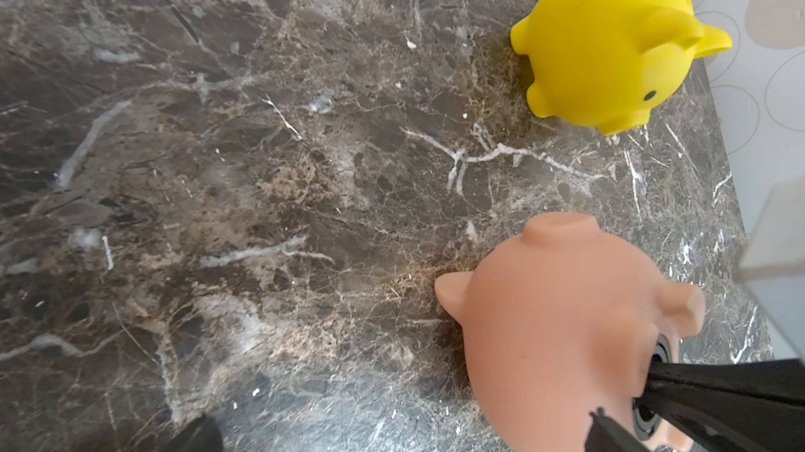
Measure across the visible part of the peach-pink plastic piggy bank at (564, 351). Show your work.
Real size ≈ 11.3 cm
Edge pixels: (472, 387), (703, 298)
Size in pixels = √((703 - 472)² + (387 - 298)²) = 248 px
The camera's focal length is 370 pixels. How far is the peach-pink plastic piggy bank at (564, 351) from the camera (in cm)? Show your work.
Depth = focal length · real size / size in pixels = 370 · 11.3 / 248 = 16.9 cm
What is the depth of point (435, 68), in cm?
24.9
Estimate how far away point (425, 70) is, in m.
0.244
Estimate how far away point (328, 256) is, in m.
0.190
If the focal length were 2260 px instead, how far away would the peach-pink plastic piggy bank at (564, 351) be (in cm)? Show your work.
Depth = focal length · real size / size in pixels = 2260 · 11.3 / 248 = 103.0 cm
